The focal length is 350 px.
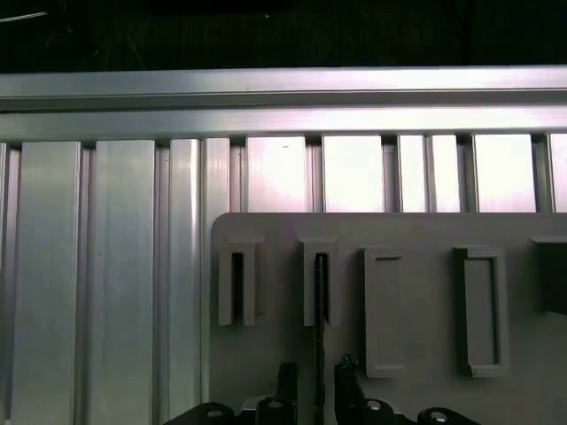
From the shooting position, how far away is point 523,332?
6.75 inches

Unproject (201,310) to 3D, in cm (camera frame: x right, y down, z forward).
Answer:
(-4.0, 4.7, 17.5)

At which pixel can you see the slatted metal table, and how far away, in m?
[115,283], 0.176 m

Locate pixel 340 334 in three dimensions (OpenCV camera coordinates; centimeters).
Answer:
(2.8, 5.7, 17.0)

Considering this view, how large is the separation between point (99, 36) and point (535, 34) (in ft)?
4.093

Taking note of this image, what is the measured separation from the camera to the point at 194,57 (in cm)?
98.9

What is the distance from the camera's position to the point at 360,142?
0.182 metres

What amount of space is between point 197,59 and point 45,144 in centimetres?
91.3

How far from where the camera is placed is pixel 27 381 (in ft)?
0.566

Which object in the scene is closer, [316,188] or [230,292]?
[230,292]

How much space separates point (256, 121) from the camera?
18.2 centimetres

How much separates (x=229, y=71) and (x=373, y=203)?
101mm

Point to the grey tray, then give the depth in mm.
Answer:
(425, 231), 173 mm

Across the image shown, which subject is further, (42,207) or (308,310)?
(42,207)

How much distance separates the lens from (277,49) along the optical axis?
98.9 centimetres

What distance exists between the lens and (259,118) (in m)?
0.182

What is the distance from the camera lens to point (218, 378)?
0.556ft

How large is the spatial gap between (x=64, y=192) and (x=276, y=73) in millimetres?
126
